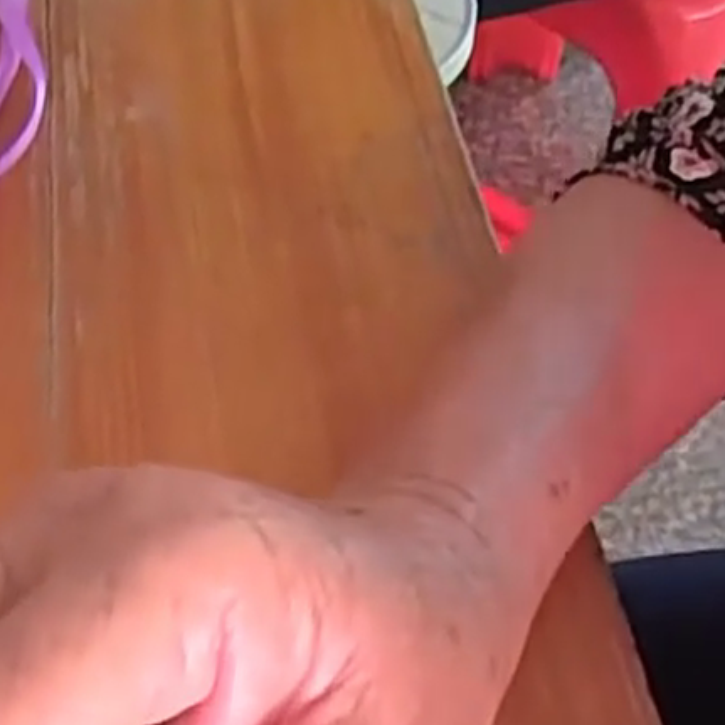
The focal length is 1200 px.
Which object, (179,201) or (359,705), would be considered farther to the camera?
(179,201)

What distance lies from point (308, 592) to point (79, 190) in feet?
0.899

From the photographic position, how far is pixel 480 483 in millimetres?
230

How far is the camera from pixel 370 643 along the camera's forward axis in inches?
6.63

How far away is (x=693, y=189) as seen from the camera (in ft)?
1.057

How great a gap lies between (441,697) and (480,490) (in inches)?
2.19

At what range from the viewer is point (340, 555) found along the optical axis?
0.170 metres

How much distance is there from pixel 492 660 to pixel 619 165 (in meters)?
0.174

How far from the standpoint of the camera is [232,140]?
1.375 ft

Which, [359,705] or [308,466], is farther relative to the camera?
[308,466]

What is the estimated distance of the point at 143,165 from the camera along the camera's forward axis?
1.347ft

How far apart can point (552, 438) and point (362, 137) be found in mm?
199

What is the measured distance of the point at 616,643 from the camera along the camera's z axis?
326 millimetres

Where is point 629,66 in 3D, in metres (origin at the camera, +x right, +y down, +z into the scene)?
(0.225, -0.249, 0.995)

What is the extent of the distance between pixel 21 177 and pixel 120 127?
0.039m

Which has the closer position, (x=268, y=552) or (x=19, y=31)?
(x=268, y=552)

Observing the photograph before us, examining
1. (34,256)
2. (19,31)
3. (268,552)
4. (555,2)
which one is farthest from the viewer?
(555,2)

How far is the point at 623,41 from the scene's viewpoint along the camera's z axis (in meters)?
0.961

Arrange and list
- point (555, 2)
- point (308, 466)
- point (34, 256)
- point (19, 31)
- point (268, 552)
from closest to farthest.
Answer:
point (268, 552) → point (308, 466) → point (34, 256) → point (19, 31) → point (555, 2)

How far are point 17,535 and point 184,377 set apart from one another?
0.196 m

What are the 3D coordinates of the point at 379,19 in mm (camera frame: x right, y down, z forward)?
(7, -133, 456)

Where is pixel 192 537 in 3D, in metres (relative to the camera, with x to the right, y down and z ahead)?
(-0.022, 0.022, 0.156)

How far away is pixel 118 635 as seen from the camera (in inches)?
5.72
